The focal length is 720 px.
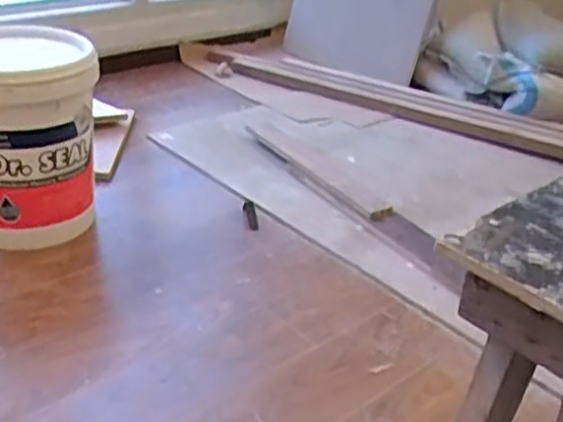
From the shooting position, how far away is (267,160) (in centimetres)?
175.5

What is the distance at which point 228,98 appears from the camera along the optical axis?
2.15m

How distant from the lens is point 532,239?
69.2 centimetres

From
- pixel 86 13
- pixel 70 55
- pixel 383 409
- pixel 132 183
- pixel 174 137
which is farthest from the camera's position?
pixel 86 13

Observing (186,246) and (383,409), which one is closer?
(383,409)

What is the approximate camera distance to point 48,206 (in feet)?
4.55

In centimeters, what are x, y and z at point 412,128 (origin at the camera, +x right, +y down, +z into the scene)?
(37.3, -23.4, 202.0)

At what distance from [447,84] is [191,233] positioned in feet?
3.72

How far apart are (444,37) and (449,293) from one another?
129.4 cm

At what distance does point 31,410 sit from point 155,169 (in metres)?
0.81

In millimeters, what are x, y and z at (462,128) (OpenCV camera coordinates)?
(513, -235, 2020)

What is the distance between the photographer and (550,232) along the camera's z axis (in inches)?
27.81

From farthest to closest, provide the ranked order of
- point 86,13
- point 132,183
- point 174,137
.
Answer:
point 86,13 → point 174,137 → point 132,183

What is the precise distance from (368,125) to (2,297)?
3.677ft

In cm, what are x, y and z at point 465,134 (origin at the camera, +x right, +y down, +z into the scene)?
(51.9, -21.7, 201.1)

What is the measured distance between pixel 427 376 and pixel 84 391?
0.54m

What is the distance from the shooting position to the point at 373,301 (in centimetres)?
134.3

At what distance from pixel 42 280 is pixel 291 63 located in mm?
1252

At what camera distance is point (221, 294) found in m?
1.32

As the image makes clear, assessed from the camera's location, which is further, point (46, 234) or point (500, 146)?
point (500, 146)

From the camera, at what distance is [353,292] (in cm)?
135.8

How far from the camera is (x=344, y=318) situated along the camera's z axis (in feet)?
4.29
